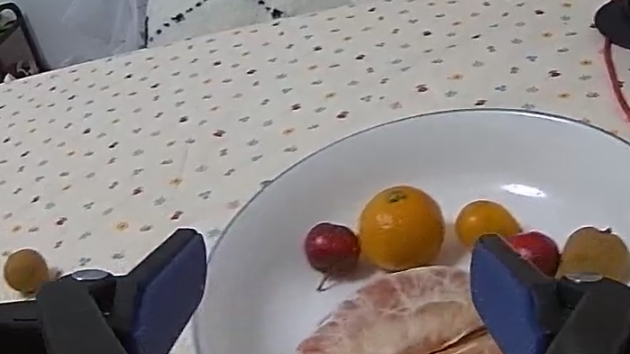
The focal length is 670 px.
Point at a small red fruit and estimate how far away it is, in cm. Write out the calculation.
Position in the image: (333, 250)
Edges: (304, 248), (360, 248)
Apparent size = 360 − 304 = 56 px
Physical size ≈ 2.6 cm
Depth = focal length × physical size / apparent size = 670 × 2.6 / 56 = 31.1 cm
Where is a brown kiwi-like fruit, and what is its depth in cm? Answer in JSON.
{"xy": [593, 250], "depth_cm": 25.4}
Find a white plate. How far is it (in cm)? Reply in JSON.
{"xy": [558, 173], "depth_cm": 30.9}
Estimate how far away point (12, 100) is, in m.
0.613
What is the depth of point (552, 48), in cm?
45.8
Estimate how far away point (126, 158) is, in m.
0.463
